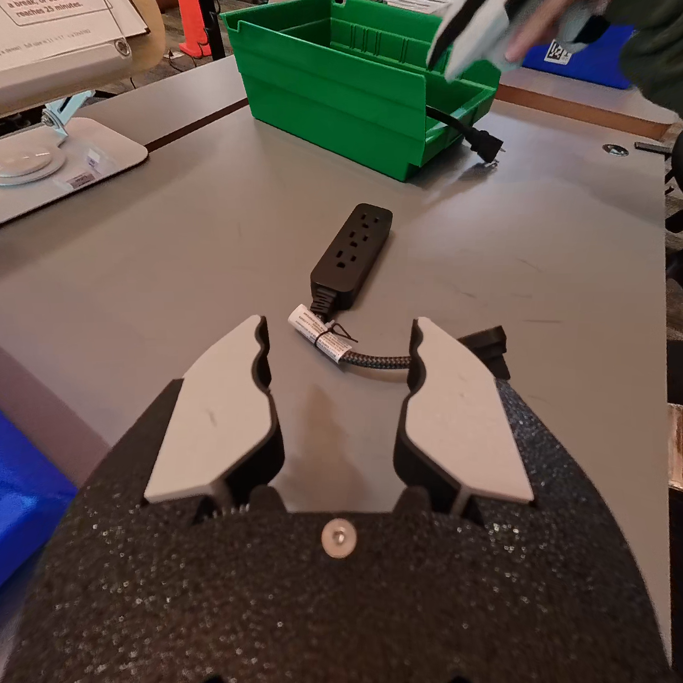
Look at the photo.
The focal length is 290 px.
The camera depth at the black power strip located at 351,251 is ten inches.
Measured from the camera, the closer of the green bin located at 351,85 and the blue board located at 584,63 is the green bin.
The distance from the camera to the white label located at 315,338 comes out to eight inches.
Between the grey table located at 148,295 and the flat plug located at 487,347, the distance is eleven inches.
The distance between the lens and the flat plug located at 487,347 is eight inches.
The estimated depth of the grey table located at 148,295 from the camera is ten inches.
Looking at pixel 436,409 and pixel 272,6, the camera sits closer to pixel 436,409.
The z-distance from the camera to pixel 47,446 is seven inches.
